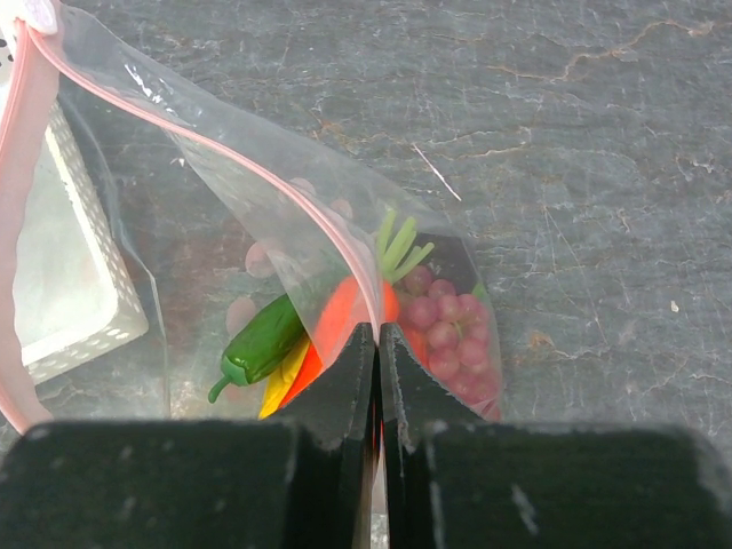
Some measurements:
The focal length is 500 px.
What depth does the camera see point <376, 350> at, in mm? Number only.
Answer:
119
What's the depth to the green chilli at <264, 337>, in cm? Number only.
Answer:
27.5
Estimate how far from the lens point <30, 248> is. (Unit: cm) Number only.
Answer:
39.3
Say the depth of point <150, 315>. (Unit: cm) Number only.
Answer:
38.3
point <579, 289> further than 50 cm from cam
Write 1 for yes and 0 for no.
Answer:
0
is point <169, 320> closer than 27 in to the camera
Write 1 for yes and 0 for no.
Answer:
1
